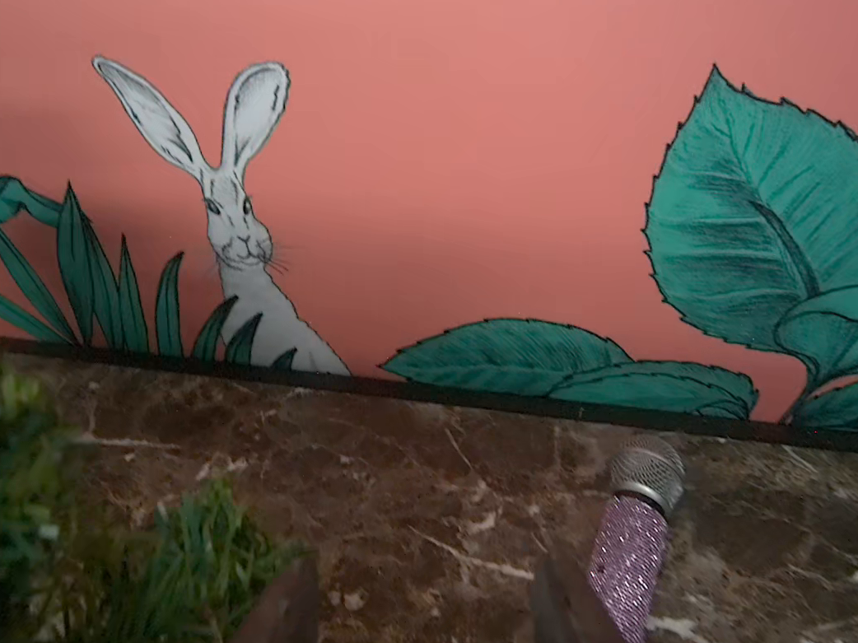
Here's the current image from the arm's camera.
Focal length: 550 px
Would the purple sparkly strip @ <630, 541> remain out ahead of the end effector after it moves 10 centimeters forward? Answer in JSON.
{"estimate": true}
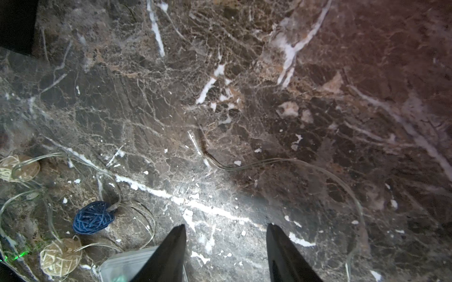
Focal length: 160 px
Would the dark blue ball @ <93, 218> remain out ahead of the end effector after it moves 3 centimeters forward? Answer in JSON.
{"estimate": true}
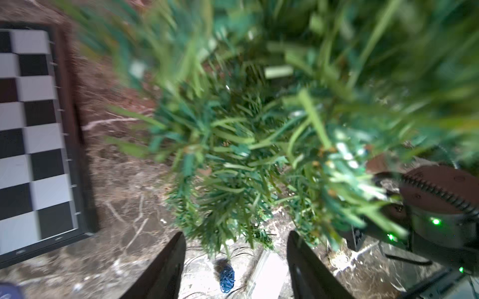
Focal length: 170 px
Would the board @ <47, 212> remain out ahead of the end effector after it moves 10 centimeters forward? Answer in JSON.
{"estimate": false}
